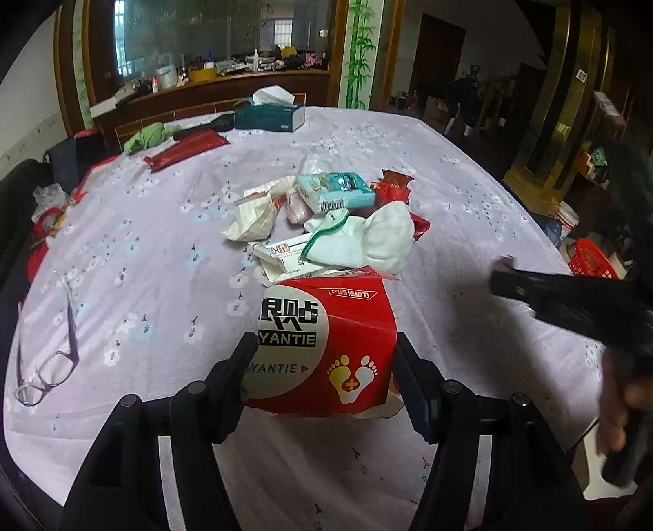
### does the surface at (493, 110) exceed 410 cm in distance from the camera
nope

### Depth reading at the surface at (340, 438)?
14.9 cm

### For the surface at (117, 322) and the surface at (205, 394), whose distance to the camera is larger?
the surface at (117, 322)

### How far does the camera sit from the surface at (118, 266)?
22.8 cm

### does the surface at (234, 166) sit further than 15 cm away from the lens
yep

